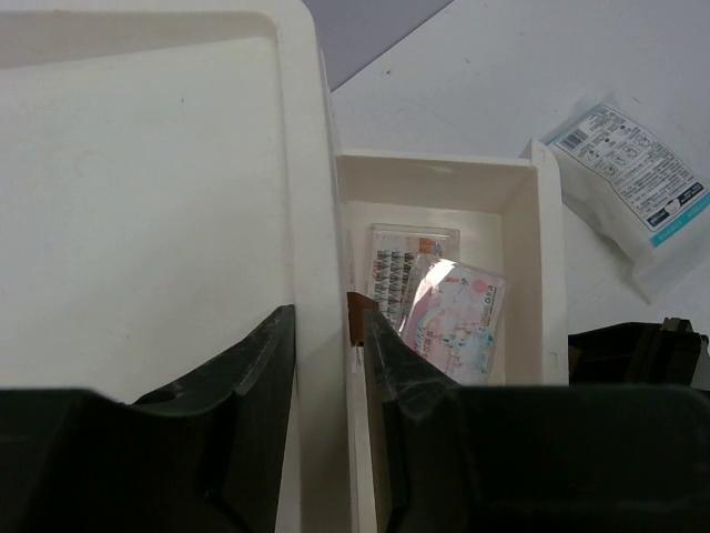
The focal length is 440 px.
Q1. Camera-to-spot at (234, 29) range? (in cm)
A1. 18.2cm

Q2. Does the spot at (549, 243) lie farther from the camera than the spot at (229, 119)?
A2. Yes

Q3. Compare the depth of the big cream box at (144, 200) and the spot at (368, 187); which is closer to the camera?
A3. The big cream box at (144, 200)

Q4. How far back from the lens is the spot at (688, 182)? (in cm)
A4. 33.5cm

Q5. Looking at this photo, what's the depth of the spot at (163, 345)? (in cm)
A5. 15.8cm

Q6. Distance, the spot at (234, 29) to the big cream box at (144, 200)? (in cm)
A6. 8.1cm

